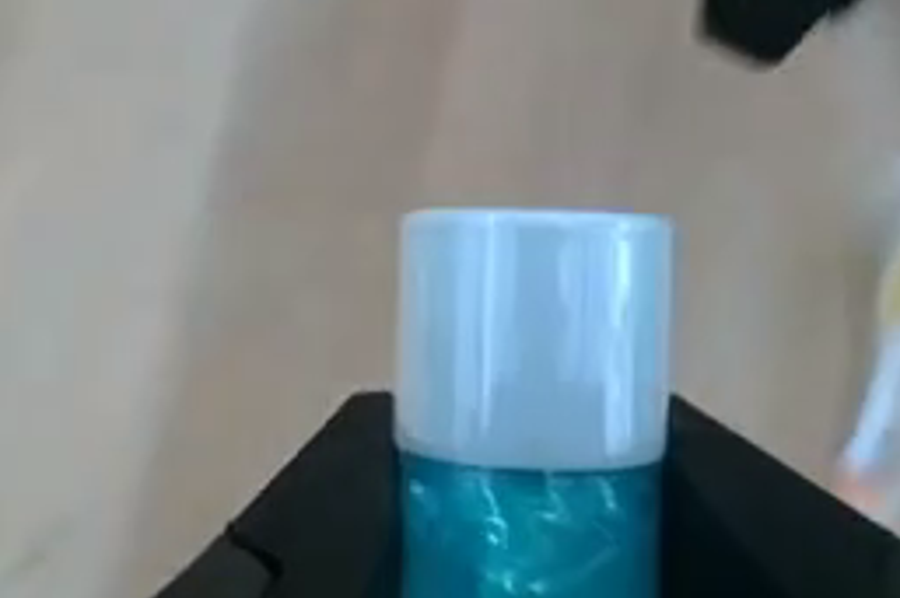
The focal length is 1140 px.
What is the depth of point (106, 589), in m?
0.217
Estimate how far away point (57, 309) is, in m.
0.227
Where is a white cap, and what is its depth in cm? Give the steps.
Pixel: (534, 326)
Endpoints: (397, 340), (670, 340)
Size in pixels = 670 - 397 = 273 px
Actual size ~ 2.2 cm
Distance = focal length * actual size / size in pixels = 1140 * 2.2 / 273 = 9.2 cm
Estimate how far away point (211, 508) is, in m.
0.226
